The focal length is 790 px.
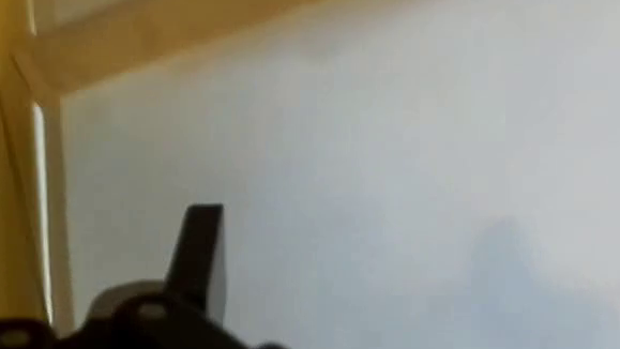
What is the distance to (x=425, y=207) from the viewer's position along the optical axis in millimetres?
233

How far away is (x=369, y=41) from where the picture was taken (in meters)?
0.253

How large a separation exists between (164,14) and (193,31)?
0.57 inches

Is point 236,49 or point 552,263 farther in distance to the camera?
point 236,49

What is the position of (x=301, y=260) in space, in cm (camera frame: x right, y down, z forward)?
(-0.3, 2.6, 23.9)

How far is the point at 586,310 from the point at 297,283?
3.20 inches

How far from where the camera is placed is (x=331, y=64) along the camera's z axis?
25.4 centimetres

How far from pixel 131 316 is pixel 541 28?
0.169m

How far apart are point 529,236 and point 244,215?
86mm

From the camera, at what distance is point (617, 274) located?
0.214 meters

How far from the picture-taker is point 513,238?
0.734ft

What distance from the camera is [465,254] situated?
22.7cm

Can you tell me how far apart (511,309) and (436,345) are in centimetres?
2.3

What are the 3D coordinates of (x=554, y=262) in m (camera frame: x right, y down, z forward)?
(0.067, 0.024, 0.219)

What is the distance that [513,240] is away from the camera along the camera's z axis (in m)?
0.224

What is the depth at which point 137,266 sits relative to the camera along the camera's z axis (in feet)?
0.836

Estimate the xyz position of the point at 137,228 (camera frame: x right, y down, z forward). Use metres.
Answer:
(-0.057, 0.018, 0.258)

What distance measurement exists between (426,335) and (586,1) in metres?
0.110

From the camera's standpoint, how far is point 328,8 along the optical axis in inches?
10.25
